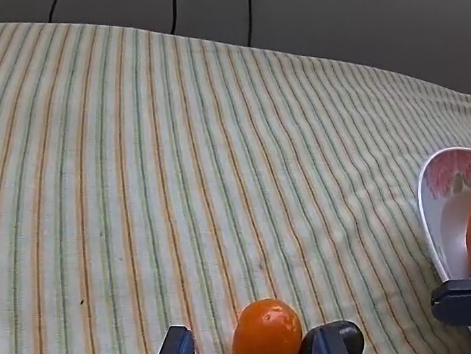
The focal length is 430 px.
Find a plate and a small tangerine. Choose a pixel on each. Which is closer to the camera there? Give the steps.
Plate: at (441, 185), depth ~ 22.1 cm
Small tangerine: at (266, 340), depth ~ 13.8 cm
Compare the depths: 13.8 < 22.1
Closer: small tangerine
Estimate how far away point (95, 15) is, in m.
0.379
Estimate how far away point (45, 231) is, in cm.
15.6
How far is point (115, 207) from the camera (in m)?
0.173
